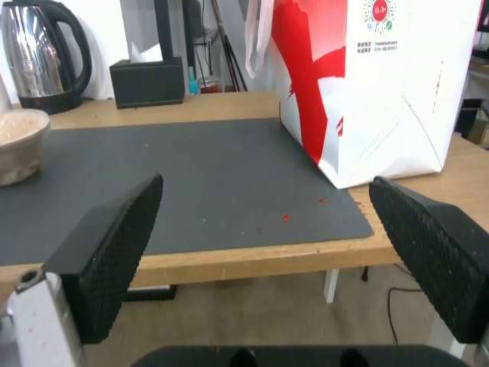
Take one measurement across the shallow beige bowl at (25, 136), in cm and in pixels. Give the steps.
Actual size: about 12.5 cm
Opposite edges: (25, 109), (25, 179)
Apparent size = 179 - 109 = 70 px
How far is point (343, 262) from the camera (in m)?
0.302
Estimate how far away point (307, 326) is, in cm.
115.6
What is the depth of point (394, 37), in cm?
33.5
